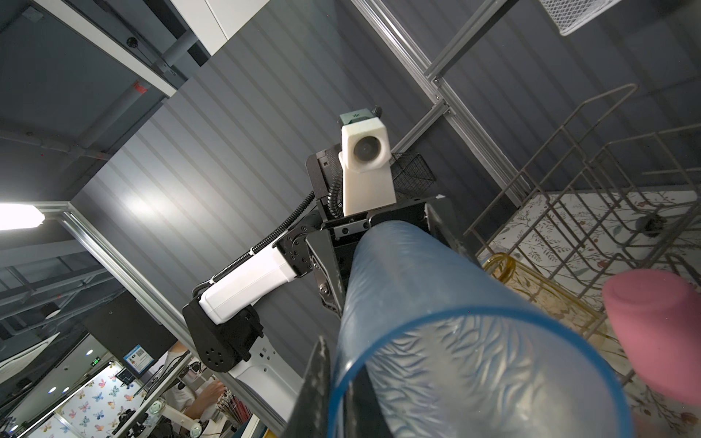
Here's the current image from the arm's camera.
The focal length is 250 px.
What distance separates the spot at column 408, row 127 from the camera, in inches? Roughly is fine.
30 in
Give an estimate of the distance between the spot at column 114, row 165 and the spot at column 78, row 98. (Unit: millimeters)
2096 mm
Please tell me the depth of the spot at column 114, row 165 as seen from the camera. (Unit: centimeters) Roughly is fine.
70 cm
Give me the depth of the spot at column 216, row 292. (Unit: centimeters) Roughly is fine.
39 cm
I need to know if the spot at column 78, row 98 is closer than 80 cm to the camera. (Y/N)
N
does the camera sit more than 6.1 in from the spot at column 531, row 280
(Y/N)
Y
